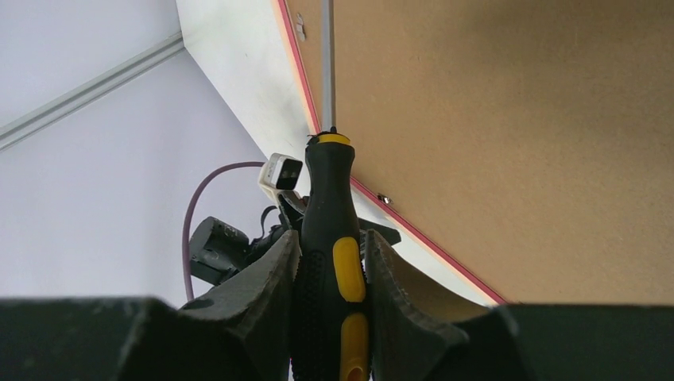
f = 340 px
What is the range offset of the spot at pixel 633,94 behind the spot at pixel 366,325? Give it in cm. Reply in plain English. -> Compared with the spot at pixel 366,325, the spot at pixel 633,94 is farther from the lens by 2.2 cm.
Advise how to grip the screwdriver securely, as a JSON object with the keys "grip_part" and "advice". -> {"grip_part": "handle", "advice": "Close the fingers firmly around the thick handle and keep the shaft clear."}
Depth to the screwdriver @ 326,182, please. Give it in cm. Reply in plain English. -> The distance from the camera to the screwdriver @ 326,182 is 13.7 cm.
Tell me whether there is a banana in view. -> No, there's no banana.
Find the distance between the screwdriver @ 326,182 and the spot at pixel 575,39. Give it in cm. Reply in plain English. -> Going straight from the screwdriver @ 326,182 to the spot at pixel 575,39 covers 11.4 cm.
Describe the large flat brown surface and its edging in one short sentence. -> It is a plain brown board-like surface with a reddish strip along its edge.
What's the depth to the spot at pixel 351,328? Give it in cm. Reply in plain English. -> The range from the camera to the spot at pixel 351,328 is 10.7 cm.
